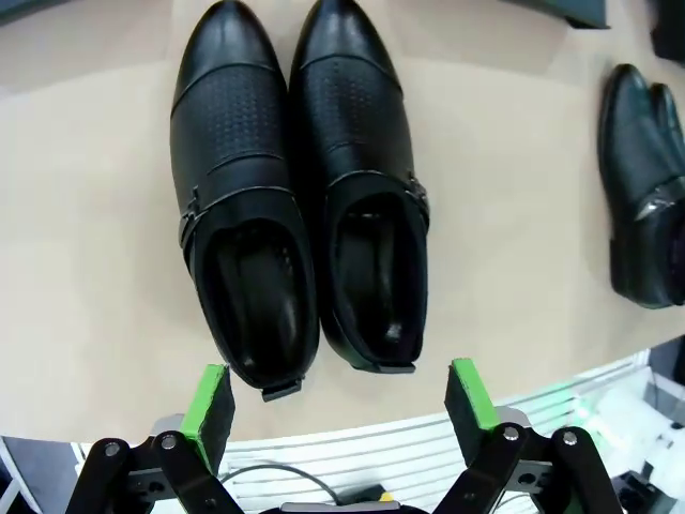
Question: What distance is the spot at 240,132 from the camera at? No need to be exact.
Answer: Approximately 21 centimeters.

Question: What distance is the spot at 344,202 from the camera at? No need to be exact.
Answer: Approximately 20 centimeters.

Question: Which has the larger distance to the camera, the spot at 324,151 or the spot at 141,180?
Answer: The spot at 141,180.

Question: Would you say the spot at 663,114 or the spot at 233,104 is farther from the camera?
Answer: The spot at 663,114.

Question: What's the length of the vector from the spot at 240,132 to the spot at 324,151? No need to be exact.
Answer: Approximately 5 centimeters.

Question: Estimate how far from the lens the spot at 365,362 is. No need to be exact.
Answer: Approximately 22 centimeters.

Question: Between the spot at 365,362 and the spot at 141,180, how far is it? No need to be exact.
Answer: Approximately 21 centimeters.

